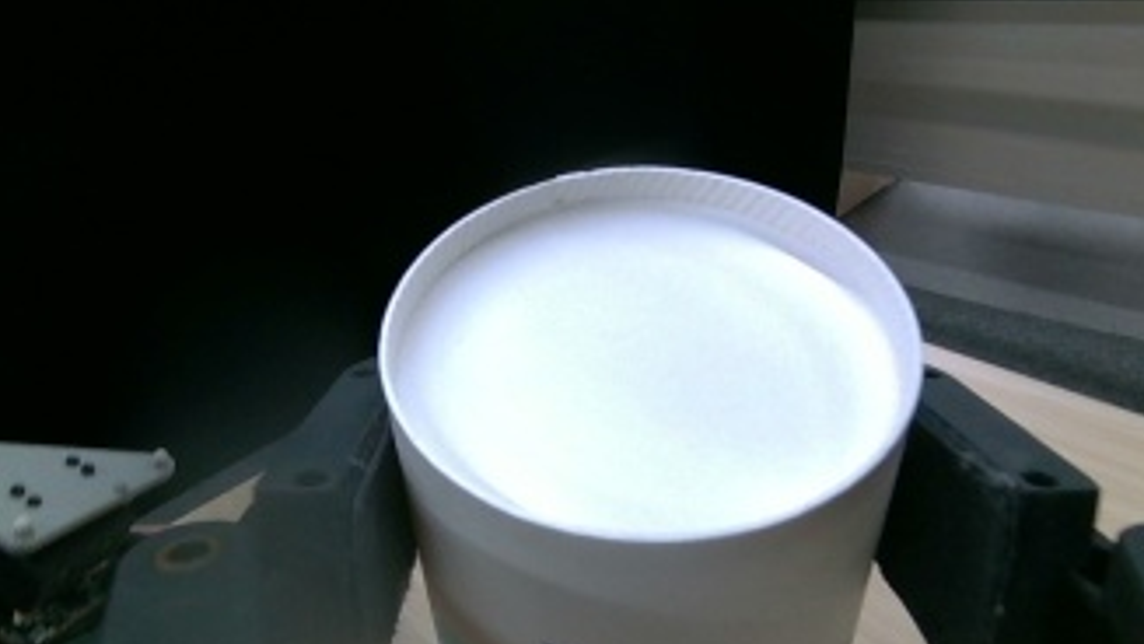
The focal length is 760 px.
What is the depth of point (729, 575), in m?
0.065
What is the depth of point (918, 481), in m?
0.084
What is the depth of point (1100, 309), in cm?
161.7
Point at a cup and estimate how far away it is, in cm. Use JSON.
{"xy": [648, 330], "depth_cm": 8.2}
